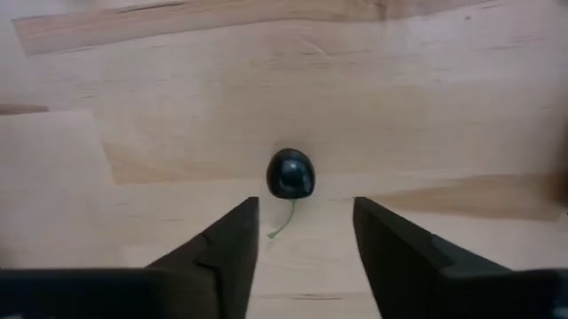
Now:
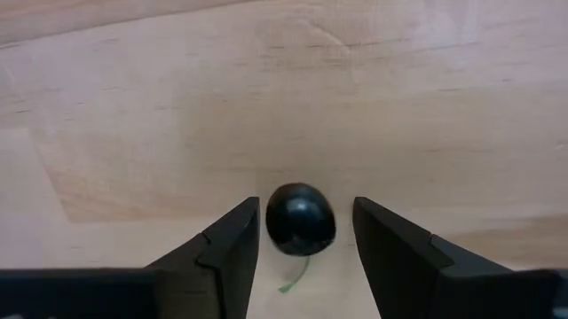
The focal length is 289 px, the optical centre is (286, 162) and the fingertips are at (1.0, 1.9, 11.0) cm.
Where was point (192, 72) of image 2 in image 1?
[217, 70]
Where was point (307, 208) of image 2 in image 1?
[297, 167]
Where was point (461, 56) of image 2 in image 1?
[408, 63]
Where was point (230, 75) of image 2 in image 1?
[245, 73]
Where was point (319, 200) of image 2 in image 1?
[306, 162]
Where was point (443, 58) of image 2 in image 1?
[395, 63]
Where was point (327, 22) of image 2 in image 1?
[314, 38]
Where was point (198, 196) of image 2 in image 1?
[217, 162]
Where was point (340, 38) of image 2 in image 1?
[323, 49]
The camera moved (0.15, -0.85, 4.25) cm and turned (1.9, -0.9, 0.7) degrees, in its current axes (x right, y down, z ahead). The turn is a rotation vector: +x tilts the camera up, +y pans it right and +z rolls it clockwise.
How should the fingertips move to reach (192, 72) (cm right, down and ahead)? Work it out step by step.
Match in image 1: (217, 70)
Lens distortion: small
Without the rotation = (217, 70) rotated by (-1.9, 0.9, -0.7) degrees = (221, 82)
Parallax in x = 221 - 192 = 29 px
Pixels from centre = 221 - 286 = -65 px
Depth = (focal length * move right - pixels from centre * move ahead) / parallax = (289 * 0.15 - (-65) * 4.25) / 29 = (43.35 - (-276.25)) / 29 = 319.6 / 29 = 11.0 cm
Right of the camera = (x - centre x) * depth / focal length = (192 - 286) * 11.0 / 289 = -3.6 cm
Down from the camera = (y - centre y) * depth / focal length = (72 - 162) * 11.0 / 289 = -3.4 cm
From the fingertips = (right, down, depth) - fingertips = (-3.6, -3.4, 11.0) - (1.0, 1.9, 11.0) = (-4.6, -5.3, 0.0) cm
Is that point where the fingertips would close? no
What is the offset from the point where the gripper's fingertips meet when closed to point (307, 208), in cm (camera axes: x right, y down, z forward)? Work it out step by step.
Match in image 1: (297, 167)
Lens distortion: small
Without the rotation = (297, 167) rotated by (-1.9, 0.9, -0.7) degrees = (302, 176)
Parallax in y = 176 - 208 = -32 px
Pixels from centre = 176 - 162 = 14 px
Depth = (focal length * move down - pixels from centre * move ahead) / parallax = (289 * (-0.85) - 14 * 4.25) / (-32) = (-245.65 - 59.5) / (-32) = -305.15 / (-32) = 9.5 cm
Right of the camera = (x - centre x) * depth / focal length = (307 - 286) * 9.5 / 289 = 0.7 cm
Down from the camera = (y - centre y) * depth / focal length = (208 - 162) * 9.5 / 289 = 1.5 cm
From the fingertips = (right, down, depth) - fingertips = (0.7, 1.5, 9.5) - (1.0, 1.9, 11.0) = (-0.3, -0.4, -1.5) cm
Is that point where the fingertips would close? yes
